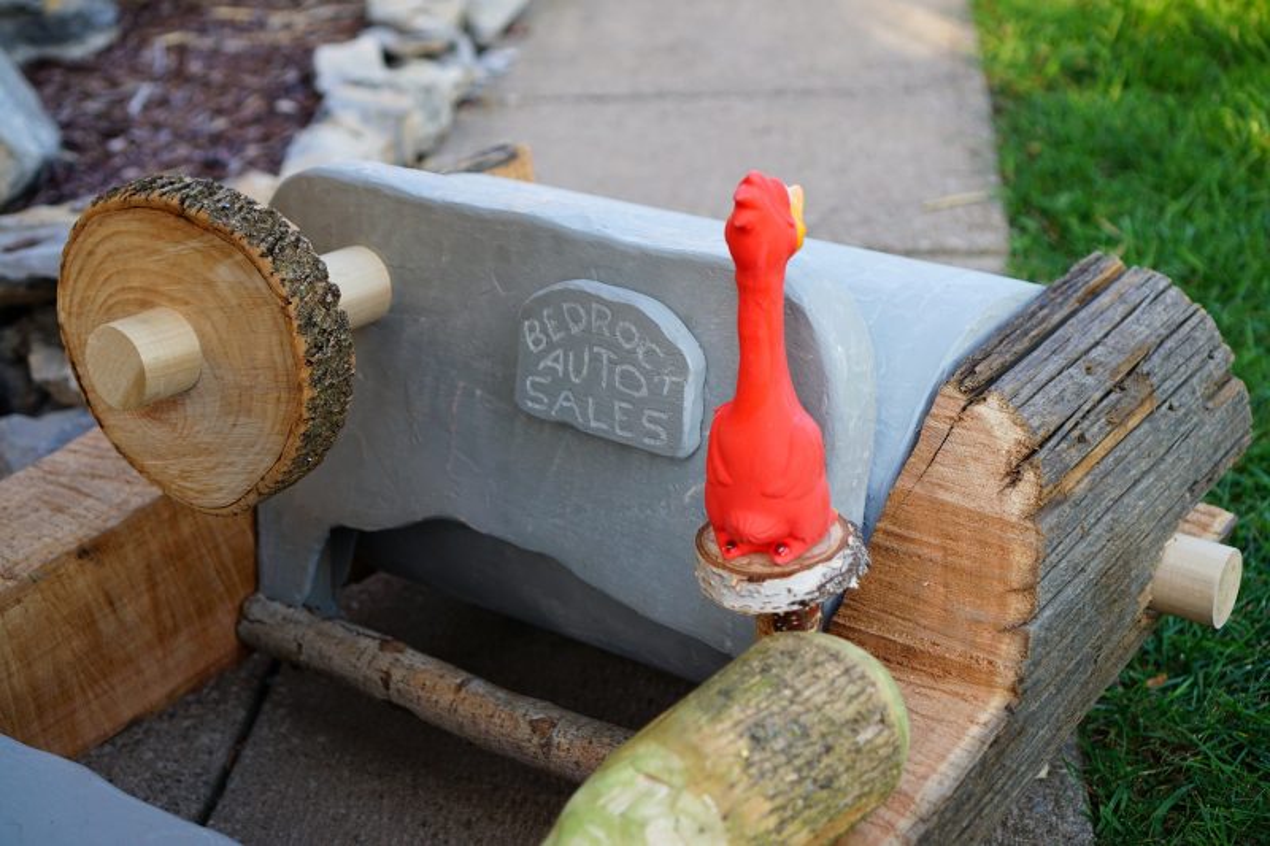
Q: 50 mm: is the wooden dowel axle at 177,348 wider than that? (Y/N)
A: N
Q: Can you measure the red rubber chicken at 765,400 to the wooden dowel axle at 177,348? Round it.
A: 35 cm
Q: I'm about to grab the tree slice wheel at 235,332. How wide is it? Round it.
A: 19 cm
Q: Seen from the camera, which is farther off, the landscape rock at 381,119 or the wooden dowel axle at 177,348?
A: The landscape rock
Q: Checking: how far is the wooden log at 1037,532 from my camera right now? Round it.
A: 124 cm
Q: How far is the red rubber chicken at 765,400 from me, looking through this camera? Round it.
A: 114 cm
